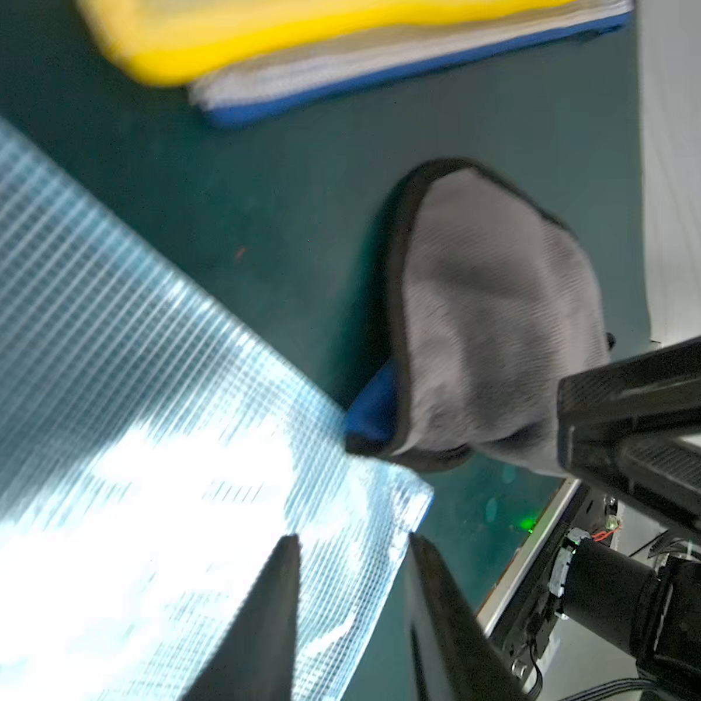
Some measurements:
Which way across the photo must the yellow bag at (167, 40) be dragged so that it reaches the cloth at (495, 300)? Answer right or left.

Right

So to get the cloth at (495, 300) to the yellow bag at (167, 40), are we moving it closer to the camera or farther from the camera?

Closer

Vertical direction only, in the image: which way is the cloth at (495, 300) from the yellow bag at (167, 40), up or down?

Down

